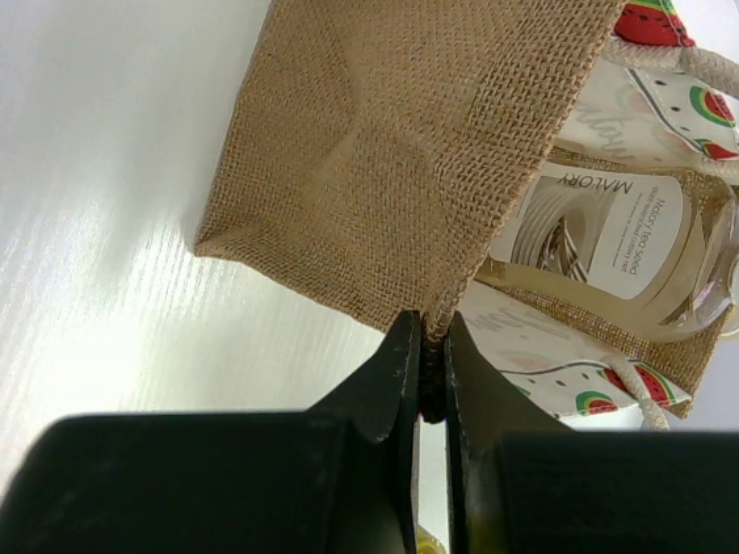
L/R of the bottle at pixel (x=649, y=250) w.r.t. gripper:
right
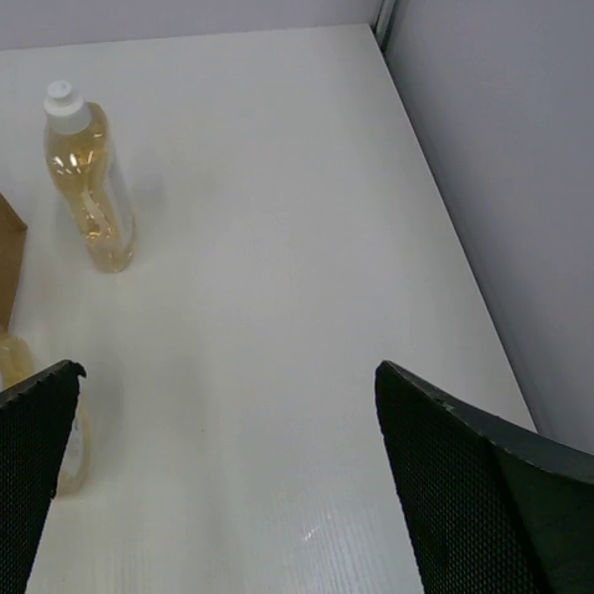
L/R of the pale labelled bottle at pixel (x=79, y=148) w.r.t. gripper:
left
